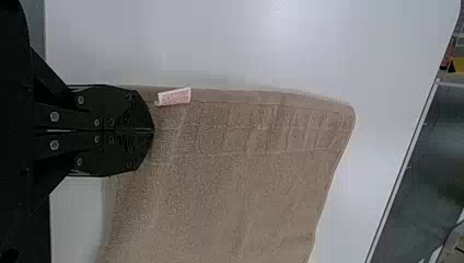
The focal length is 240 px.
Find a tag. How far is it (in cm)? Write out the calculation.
Position in the image: (174, 96)
Opposite edges: (157, 98), (191, 94)
Size in pixels = √((191 - 157)² + (98 - 94)²) = 34 px
Physical size ≈ 2.8 cm
Depth = focal length · physical size / size in pixels = 240 · 2.8 / 34 = 19.8 cm
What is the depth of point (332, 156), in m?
0.345
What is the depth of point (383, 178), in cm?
45.9
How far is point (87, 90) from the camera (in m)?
0.132
